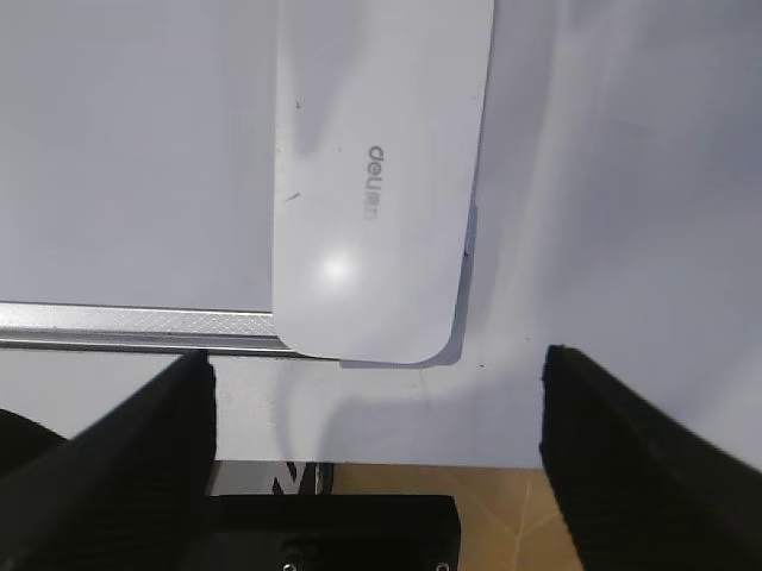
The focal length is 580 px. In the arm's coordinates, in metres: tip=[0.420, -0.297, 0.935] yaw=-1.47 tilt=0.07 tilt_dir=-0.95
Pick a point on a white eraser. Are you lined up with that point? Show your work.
White eraser: at (375, 179)
Where the gripper would land: (359, 254)
Gap right in the picture ≈ 0.006 m
Gap up in the picture ≈ 0.025 m
Picture right, in the arm's axes = (cos(yaw), sin(yaw)) = (cos(-1.47), sin(-1.47)) = (0.101, -0.995)
Picture up, in the arm's axes = (-sin(yaw), cos(yaw)) = (0.995, 0.101)
Move = gap right × picture right + gap up × picture up = 0.006 × (0.101, -0.995) + 0.025 × (0.995, 0.101) = (0.025, -0.003) m
Goal = tip + move = (0.420, -0.297) + (0.025, -0.003) = (0.445, -0.300) m
Distance to move = √(0.025² + (-0.003)²) = 0.025 m
Lined up (within 0.02 m)? 0.025 ≥ 0.02, so no
